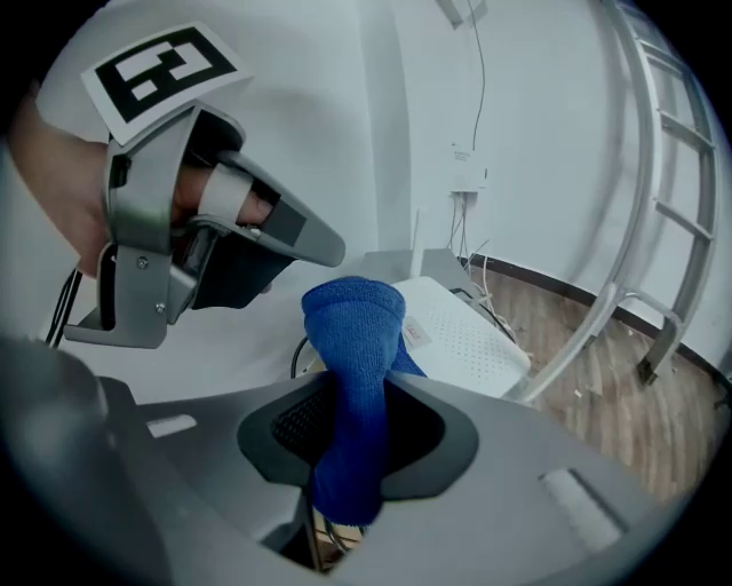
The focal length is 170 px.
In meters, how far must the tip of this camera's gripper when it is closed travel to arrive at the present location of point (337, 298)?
0.048

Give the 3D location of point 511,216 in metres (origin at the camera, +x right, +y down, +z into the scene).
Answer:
(0.800, -0.394, 0.754)

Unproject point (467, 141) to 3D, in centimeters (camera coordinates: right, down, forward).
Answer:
(42.1, -61.9, 53.7)

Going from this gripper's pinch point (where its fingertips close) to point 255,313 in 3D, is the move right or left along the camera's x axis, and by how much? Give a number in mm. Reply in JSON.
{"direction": "left", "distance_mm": 220}

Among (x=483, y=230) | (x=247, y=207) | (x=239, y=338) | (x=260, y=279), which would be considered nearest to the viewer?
(x=247, y=207)

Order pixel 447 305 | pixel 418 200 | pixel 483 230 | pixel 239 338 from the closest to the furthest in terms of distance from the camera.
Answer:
1. pixel 447 305
2. pixel 239 338
3. pixel 418 200
4. pixel 483 230

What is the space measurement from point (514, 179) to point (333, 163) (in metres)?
0.944

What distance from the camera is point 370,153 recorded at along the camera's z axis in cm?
39.1

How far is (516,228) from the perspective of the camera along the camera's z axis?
0.764m

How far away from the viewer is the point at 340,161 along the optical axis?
13.64 inches

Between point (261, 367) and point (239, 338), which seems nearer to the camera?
point (239, 338)

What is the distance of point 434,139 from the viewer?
429mm

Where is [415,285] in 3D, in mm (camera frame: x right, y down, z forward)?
(66, -3, 232)

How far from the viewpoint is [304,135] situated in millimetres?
267

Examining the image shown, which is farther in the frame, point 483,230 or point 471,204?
point 483,230

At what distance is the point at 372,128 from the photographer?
0.354 meters

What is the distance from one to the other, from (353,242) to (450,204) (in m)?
0.456

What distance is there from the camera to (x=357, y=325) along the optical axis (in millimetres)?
98

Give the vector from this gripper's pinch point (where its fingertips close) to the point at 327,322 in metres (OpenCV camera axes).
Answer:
(-0.017, -0.033, -0.005)

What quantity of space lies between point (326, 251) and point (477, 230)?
1121 millimetres

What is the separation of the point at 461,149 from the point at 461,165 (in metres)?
0.067

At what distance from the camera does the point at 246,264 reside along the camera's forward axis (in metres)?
0.101

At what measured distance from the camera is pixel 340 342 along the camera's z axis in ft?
0.307

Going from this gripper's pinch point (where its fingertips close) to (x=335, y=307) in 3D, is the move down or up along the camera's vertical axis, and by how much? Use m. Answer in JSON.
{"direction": "up", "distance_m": 0.041}

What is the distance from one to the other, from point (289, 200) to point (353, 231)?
38.8cm

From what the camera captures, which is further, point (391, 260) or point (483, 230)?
point (483, 230)

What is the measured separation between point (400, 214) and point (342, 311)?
0.409 meters
